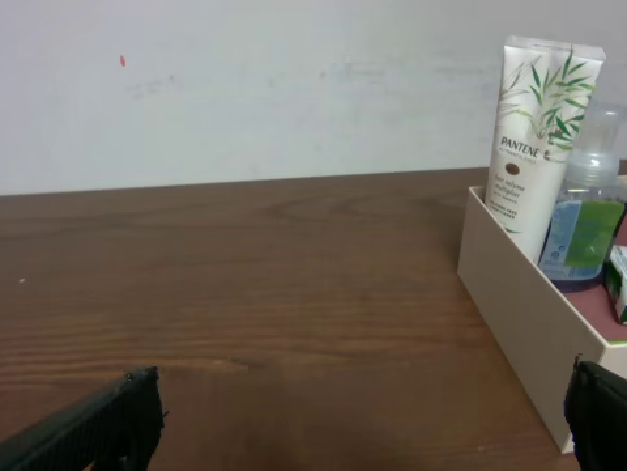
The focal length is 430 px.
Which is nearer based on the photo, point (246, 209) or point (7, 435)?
point (7, 435)

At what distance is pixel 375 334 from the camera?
0.343 metres

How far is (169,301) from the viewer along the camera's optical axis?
39.9 centimetres

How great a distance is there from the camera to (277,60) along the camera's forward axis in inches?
21.21

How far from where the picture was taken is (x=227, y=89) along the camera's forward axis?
0.556 meters

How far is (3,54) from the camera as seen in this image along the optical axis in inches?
20.84

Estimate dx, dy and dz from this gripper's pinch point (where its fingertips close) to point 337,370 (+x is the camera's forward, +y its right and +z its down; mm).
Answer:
(219, 10, 66)

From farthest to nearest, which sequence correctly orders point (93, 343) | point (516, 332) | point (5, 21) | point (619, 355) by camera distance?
point (5, 21) → point (93, 343) → point (516, 332) → point (619, 355)

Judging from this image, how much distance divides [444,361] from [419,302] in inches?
2.73

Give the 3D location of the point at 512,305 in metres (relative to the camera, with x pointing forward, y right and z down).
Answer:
(0.288, 0.142, 0.050)

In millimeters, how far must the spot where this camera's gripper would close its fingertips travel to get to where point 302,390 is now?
221

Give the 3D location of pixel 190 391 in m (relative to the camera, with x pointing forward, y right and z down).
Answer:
(0.309, -0.087, 0.111)

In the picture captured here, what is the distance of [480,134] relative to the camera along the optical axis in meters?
0.598

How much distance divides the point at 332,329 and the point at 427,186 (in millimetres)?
304

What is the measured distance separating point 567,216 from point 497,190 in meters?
0.066

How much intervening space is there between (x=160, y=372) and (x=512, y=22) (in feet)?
1.836

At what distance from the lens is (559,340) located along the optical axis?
0.232 metres

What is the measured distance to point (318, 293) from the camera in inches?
15.48

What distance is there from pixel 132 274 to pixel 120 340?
0.096 meters

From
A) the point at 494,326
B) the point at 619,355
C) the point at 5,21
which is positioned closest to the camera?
the point at 619,355

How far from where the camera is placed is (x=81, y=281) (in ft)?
1.427

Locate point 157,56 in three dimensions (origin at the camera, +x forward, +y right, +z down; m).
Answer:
(0.533, -0.188, -0.216)

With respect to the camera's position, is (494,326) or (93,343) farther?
(93,343)

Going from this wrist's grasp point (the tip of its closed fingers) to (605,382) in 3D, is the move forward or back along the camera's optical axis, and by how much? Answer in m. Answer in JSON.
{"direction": "back", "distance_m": 0.017}

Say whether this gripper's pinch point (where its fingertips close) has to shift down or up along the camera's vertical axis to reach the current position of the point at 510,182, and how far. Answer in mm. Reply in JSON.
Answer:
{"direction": "up", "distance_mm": 73}

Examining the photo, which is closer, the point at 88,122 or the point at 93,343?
the point at 93,343

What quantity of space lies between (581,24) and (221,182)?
0.532m
